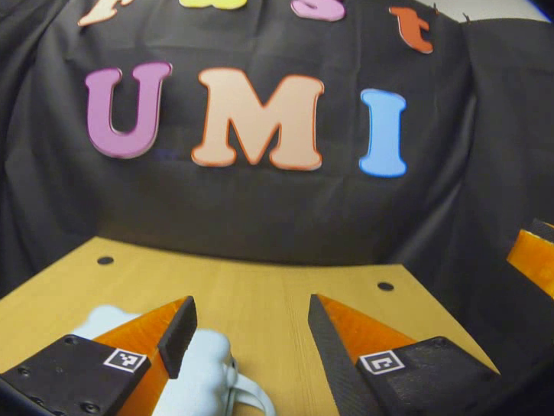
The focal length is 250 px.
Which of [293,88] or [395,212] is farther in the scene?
[395,212]

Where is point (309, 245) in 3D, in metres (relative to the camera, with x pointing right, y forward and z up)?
(0.097, 0.722, -0.126)

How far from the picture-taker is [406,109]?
0.597m

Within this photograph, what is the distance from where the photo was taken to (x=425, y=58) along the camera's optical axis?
0.552m

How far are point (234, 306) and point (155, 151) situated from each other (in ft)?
1.597

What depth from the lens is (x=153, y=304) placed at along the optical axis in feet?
1.482

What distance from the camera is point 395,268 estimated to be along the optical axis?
0.726m

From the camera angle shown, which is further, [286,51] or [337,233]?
[337,233]

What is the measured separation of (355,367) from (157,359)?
0.250ft

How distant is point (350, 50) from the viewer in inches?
20.68

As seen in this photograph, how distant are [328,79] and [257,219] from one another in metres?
0.476

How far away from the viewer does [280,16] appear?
472 mm

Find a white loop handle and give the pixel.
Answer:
[253, 414]

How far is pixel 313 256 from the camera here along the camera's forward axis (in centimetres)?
74.0

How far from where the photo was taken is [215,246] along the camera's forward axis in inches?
27.61

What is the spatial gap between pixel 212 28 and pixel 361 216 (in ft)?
2.438

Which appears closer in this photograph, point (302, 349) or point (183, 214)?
point (302, 349)

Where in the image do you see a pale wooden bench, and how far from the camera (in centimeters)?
[257, 299], 53.8 centimeters

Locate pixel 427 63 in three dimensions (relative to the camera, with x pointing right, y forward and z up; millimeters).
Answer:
(518, 558, 530)

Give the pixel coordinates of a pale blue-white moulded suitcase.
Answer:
(196, 399)
